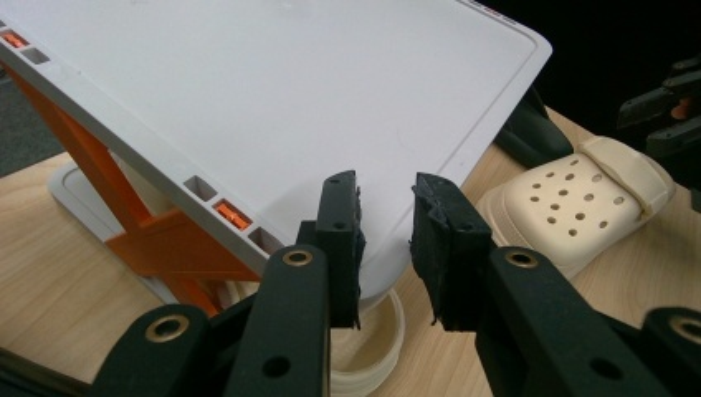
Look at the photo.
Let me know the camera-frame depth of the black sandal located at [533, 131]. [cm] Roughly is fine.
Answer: 44 centimetres
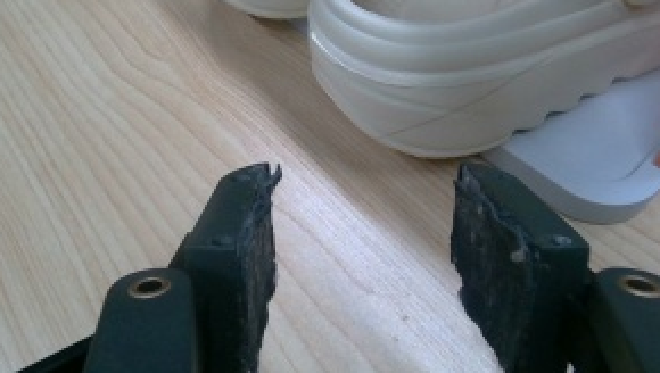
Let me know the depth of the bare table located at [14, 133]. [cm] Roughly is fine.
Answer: 22 centimetres
